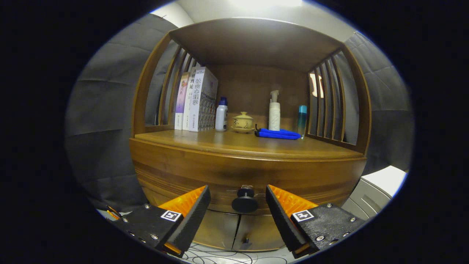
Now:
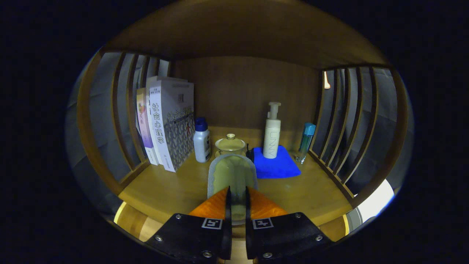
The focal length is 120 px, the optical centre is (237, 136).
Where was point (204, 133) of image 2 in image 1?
[225, 107]
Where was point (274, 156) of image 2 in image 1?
[277, 129]
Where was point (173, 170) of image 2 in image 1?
[196, 130]
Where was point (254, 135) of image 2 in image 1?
[261, 119]
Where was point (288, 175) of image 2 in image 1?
[289, 137]
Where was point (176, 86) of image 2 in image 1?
[210, 75]
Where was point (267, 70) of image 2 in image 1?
[269, 74]
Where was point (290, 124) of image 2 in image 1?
[289, 112]
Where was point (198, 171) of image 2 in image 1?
[216, 136]
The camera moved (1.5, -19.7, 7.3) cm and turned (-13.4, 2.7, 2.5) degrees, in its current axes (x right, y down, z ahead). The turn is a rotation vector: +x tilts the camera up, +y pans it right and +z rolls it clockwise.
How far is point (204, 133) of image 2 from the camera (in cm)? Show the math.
Match in image 1: (225, 107)
Lens distortion: too large to triangulate
Estimated depth ≈ 29.1 cm
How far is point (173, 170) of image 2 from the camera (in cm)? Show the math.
Match in image 1: (196, 130)
Lens distortion: too large to triangulate
Estimated depth ≈ 26.2 cm
